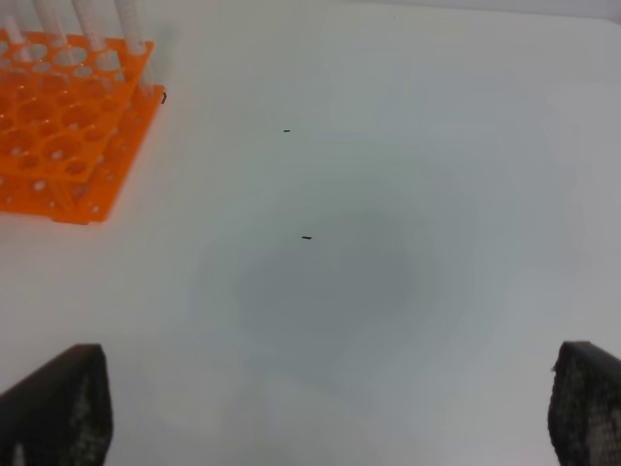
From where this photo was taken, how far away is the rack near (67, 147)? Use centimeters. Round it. 45 cm
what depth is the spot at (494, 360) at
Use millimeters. 396 mm
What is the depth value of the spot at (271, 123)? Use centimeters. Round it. 55 cm
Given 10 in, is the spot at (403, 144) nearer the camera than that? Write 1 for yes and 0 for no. 0
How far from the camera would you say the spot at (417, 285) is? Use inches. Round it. 17 in
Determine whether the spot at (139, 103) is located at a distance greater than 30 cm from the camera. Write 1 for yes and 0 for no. 1
